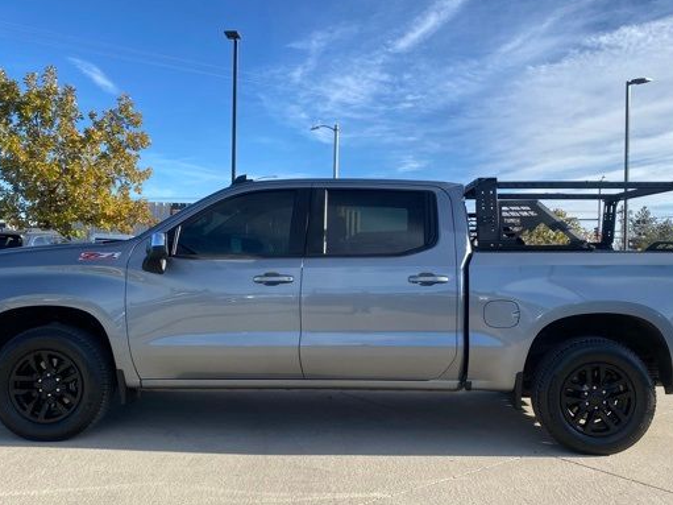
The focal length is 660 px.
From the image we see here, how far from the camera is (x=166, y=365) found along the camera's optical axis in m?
4.85

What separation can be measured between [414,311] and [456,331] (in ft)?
1.11

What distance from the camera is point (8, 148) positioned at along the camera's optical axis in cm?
1792

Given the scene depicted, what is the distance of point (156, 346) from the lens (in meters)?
4.80

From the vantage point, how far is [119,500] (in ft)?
12.7

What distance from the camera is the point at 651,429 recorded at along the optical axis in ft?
17.8

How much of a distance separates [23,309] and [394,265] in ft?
9.09

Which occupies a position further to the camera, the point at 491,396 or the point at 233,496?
the point at 491,396

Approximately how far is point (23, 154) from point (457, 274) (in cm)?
1644

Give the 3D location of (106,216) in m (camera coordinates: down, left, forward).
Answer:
(-1.01, 6.58, 19.04)

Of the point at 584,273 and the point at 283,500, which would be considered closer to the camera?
the point at 283,500

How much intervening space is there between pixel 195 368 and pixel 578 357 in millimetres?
2763

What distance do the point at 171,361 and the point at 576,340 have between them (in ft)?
9.65

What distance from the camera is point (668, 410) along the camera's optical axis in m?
6.09

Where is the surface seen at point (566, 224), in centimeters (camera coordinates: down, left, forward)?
(-25, -205, 582)

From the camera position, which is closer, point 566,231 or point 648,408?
point 648,408

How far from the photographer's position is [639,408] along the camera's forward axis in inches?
182

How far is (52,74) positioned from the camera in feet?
63.7

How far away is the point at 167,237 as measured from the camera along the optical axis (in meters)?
4.91

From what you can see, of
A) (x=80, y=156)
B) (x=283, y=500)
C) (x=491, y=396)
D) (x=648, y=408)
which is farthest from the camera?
(x=80, y=156)

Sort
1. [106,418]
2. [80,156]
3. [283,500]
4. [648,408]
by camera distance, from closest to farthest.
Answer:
1. [283,500]
2. [648,408]
3. [106,418]
4. [80,156]

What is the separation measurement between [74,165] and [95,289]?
48.6 ft

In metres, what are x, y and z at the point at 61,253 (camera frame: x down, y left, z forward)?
(0.01, 2.03, 4.91)
